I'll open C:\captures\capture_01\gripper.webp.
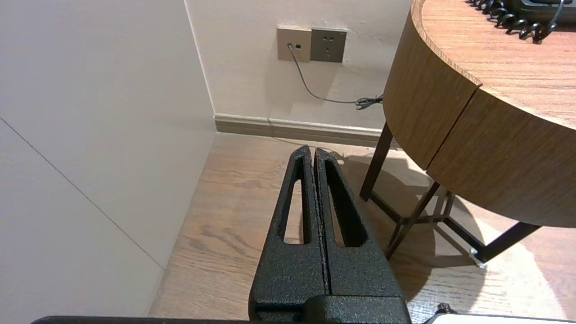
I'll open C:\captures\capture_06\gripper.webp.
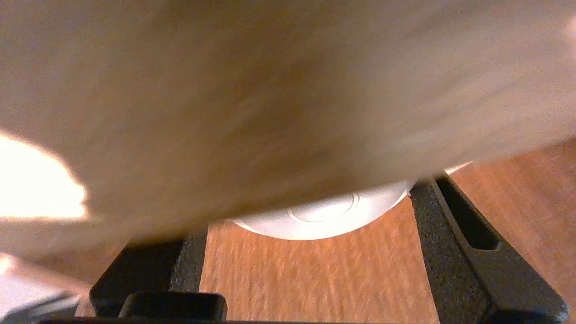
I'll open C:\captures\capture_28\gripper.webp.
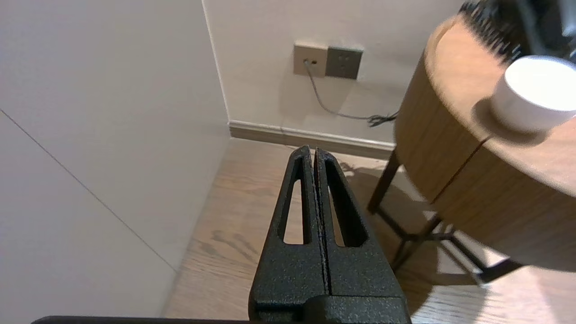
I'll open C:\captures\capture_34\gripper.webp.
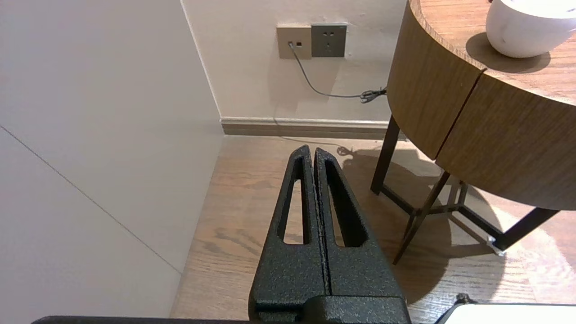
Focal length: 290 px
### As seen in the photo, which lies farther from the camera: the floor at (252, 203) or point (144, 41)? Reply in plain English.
Probably the floor at (252, 203).

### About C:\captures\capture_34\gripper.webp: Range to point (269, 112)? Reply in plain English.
It's about 95.6 centimeters away.

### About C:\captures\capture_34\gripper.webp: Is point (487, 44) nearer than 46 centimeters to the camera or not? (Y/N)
Y

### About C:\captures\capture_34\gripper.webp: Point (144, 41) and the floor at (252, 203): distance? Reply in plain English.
49.4 centimeters or so.

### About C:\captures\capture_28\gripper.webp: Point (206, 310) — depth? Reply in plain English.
The camera is 73.1 centimeters from point (206, 310).

